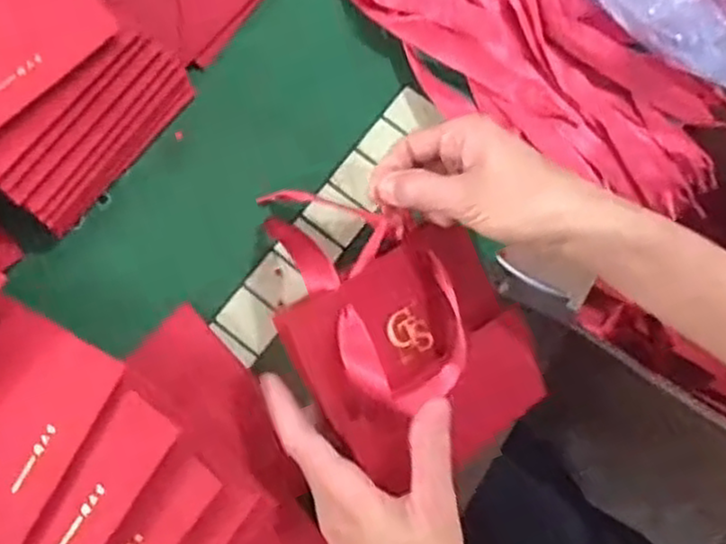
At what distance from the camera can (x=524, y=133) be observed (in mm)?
505

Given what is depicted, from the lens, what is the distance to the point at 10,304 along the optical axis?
0.450m

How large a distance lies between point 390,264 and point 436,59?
179 mm

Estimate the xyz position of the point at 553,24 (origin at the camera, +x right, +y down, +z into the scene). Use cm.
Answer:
(13.3, -17.4, 50.6)

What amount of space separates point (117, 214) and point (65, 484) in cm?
24.4

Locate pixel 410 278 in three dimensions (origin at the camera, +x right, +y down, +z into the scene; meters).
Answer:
(0.027, 0.003, 0.432)

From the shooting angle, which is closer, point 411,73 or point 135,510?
point 135,510

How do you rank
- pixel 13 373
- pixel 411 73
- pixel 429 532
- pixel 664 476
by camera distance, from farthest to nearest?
pixel 664 476, pixel 411 73, pixel 13 373, pixel 429 532

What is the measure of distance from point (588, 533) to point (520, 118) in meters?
0.306

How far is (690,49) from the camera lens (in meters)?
0.479

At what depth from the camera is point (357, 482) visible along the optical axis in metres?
0.385

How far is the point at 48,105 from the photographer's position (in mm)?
441

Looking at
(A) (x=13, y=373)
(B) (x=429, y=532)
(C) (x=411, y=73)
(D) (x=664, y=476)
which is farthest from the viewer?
(D) (x=664, y=476)

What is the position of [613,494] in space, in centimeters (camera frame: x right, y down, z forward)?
(32.1, 28.7, 96.4)

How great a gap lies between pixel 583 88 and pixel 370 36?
0.514 feet

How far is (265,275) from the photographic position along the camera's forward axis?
0.489m

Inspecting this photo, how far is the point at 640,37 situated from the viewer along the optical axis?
480mm

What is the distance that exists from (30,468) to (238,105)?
32.0 cm

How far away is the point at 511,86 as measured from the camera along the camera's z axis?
0.502 m

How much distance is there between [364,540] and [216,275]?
0.302 metres

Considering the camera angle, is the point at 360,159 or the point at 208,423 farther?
the point at 360,159

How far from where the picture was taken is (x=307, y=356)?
400 millimetres

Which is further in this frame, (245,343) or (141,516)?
(245,343)
